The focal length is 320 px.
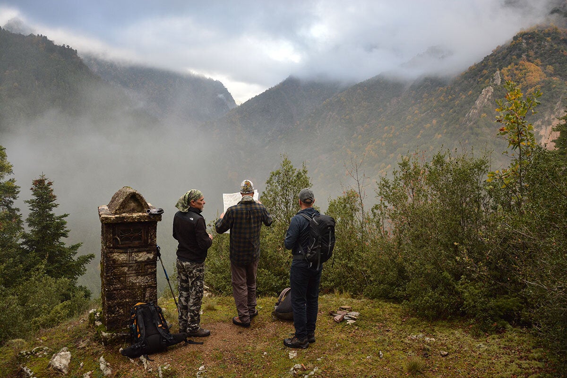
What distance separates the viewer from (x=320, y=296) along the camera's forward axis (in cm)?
805

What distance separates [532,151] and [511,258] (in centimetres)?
186

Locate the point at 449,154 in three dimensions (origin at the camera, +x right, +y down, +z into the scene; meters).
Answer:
(4.03, -0.83, 7.85)

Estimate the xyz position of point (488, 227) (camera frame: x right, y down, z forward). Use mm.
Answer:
(3804, 706, 6008)

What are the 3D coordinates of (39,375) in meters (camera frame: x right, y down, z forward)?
(-3.44, 2.62, 4.55)

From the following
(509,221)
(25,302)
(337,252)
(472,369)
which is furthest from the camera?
(25,302)

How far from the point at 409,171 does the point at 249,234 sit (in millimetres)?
5219

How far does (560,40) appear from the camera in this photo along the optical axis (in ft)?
218

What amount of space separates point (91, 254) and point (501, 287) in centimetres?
2661

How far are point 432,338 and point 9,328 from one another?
12.4 meters

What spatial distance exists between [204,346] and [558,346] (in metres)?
4.72

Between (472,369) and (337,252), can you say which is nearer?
(472,369)

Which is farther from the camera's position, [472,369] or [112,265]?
[112,265]

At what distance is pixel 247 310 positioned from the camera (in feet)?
19.5

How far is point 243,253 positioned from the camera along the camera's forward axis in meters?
5.68

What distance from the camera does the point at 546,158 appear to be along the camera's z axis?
5180 millimetres

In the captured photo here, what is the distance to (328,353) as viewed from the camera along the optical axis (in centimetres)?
491

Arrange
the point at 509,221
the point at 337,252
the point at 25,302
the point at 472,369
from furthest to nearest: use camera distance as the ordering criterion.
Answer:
the point at 25,302 > the point at 337,252 > the point at 509,221 > the point at 472,369

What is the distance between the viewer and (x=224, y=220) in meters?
5.59

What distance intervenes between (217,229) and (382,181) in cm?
530

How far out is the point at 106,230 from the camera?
5.02 metres

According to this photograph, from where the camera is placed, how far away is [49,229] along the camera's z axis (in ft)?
76.6

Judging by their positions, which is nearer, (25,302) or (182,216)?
(182,216)
